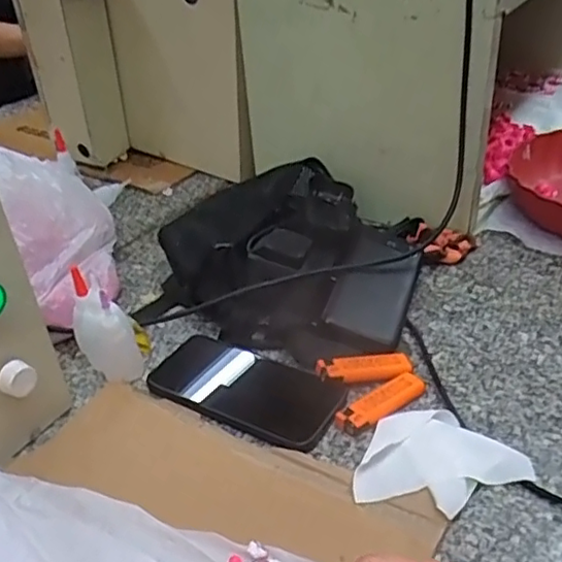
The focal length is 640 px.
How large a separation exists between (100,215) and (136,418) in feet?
1.027

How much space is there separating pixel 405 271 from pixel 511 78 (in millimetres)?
666

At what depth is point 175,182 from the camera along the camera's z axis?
0.927 m

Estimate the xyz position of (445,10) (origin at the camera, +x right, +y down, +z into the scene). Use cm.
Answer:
(15.9, -25.9, 64.8)

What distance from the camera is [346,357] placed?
0.557m

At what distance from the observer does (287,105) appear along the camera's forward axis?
801 millimetres

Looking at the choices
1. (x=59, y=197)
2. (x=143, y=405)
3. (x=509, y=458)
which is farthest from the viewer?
(x=59, y=197)

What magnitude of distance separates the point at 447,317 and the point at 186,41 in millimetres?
524

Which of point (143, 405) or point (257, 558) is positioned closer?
point (257, 558)

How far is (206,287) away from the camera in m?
0.633

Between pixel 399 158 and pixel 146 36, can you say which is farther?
pixel 146 36

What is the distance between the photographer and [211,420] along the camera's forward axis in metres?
0.518

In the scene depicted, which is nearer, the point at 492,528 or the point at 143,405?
the point at 492,528

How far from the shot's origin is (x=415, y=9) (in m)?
0.667

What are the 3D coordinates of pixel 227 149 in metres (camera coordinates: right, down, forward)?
(-0.081, -0.197, 0.992)

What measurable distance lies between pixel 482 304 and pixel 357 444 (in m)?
0.229

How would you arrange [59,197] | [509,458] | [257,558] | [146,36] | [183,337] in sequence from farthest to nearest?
[146,36] > [59,197] > [183,337] > [509,458] > [257,558]

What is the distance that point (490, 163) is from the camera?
83.4 centimetres

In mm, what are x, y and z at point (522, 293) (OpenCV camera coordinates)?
(244, 13, 651)

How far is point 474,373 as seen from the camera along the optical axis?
0.552 meters

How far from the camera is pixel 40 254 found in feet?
2.174

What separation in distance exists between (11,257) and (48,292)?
175 millimetres

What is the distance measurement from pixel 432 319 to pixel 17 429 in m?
0.385
